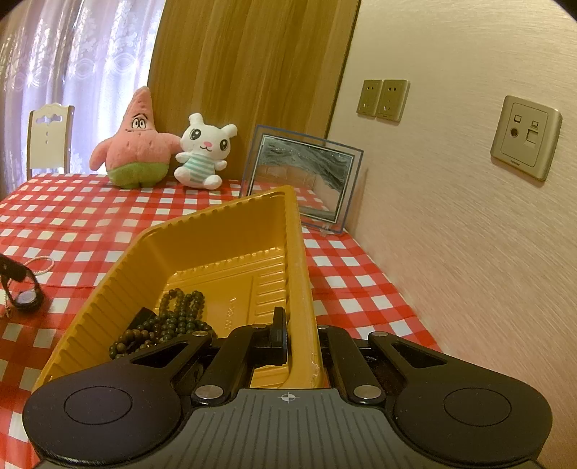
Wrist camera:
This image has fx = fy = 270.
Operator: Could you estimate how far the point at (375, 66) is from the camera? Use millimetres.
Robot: 475 millimetres or so.
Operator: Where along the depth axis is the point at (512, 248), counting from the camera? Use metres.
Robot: It's 0.219 metres away.
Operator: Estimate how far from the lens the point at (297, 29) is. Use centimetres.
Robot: I'd estimate 52.2 centimetres.
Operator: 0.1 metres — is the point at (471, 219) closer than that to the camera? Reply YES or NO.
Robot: NO
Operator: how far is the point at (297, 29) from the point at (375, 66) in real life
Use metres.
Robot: Around 0.238 metres.
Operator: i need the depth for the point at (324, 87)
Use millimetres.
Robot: That's 628 millimetres.
